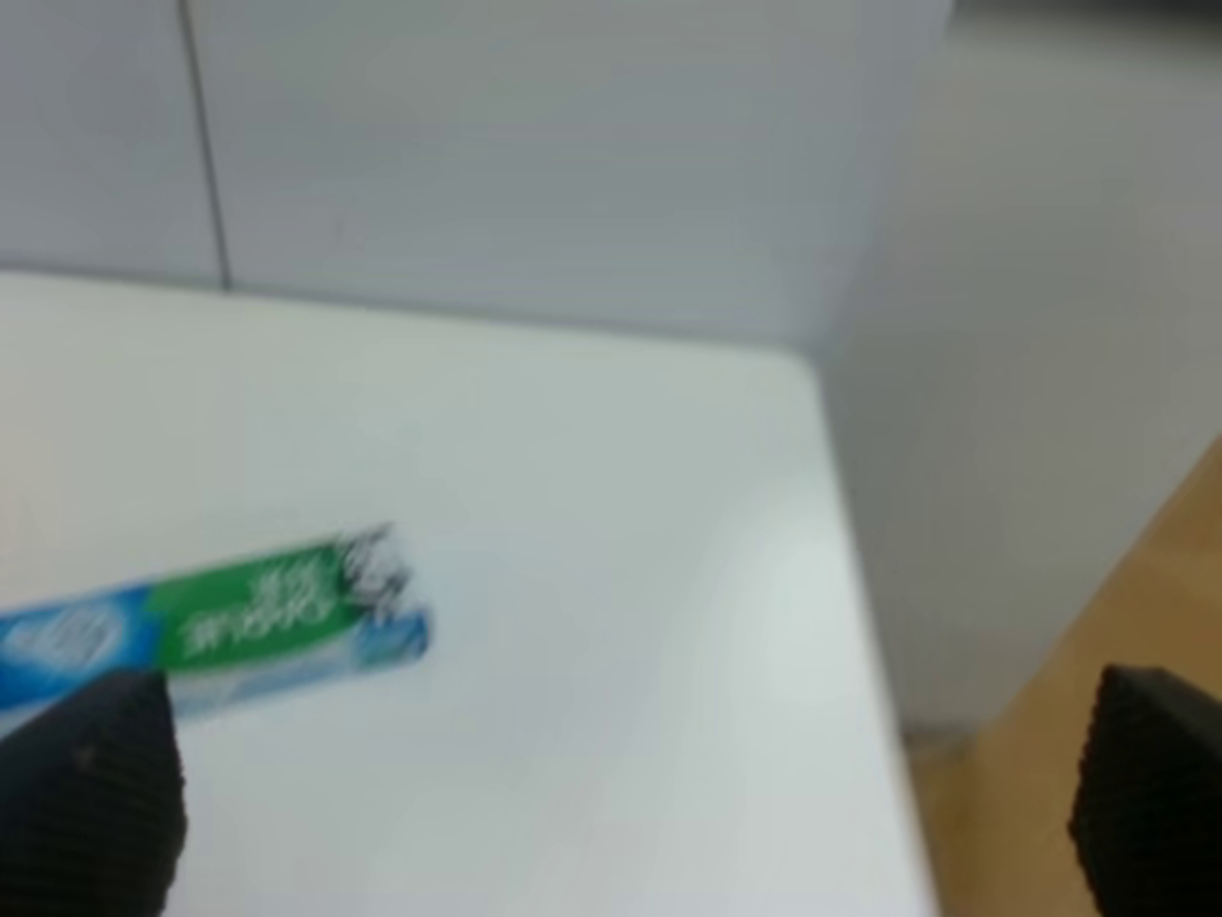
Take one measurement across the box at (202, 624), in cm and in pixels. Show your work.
Actual size ≈ 6.4 cm
Endpoints: (191, 573), (222, 705)
Size in pixels = sqrt((222 - 191)^2 + (705 - 573)^2) = 136 px
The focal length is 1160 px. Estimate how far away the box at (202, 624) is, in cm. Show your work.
Distance = focal length * actual size / size in pixels = 1160 * 6.4 / 136 = 54.6 cm
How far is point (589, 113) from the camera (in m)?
0.635
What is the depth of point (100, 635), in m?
0.532
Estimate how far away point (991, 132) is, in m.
0.704
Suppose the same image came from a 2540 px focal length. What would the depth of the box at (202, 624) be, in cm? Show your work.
Distance = focal length * actual size / size in pixels = 2540 * 6.4 / 136 = 119.5 cm
